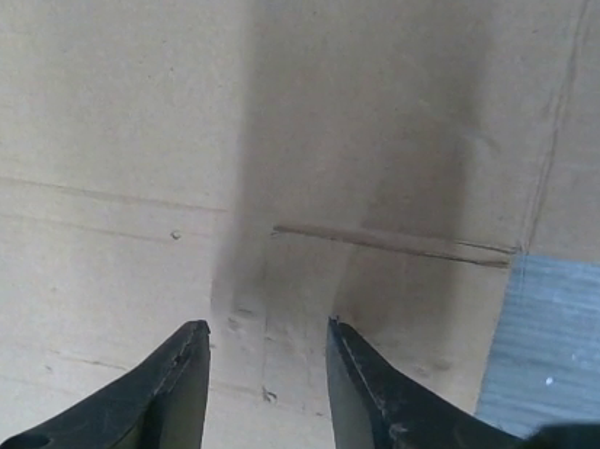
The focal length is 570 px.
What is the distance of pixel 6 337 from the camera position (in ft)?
0.610

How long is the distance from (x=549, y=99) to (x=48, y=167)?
0.410ft

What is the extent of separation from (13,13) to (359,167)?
0.307ft

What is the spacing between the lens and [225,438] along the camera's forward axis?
0.576 ft

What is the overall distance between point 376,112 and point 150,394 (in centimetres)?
7.5

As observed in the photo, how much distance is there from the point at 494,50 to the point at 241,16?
0.053 meters

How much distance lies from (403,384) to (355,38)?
0.071 meters

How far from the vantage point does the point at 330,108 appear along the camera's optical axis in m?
0.129

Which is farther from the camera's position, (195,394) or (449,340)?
(449,340)

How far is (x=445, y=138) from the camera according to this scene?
4.91 inches

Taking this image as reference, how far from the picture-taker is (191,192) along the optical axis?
0.479 ft

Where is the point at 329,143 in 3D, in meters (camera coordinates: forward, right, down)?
(0.132, 0.006, -0.018)

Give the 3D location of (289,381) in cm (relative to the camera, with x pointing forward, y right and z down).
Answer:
(16.0, -0.3, 4.5)

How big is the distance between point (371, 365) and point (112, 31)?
3.81 inches

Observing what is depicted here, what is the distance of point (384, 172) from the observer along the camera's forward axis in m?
0.131

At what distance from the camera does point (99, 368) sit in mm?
179

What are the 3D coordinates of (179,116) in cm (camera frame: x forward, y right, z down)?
(13.9, -2.9, -2.6)

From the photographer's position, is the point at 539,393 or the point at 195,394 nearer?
the point at 195,394

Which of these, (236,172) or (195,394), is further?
(236,172)

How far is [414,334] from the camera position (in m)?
0.144

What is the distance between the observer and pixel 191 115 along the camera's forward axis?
5.43 inches
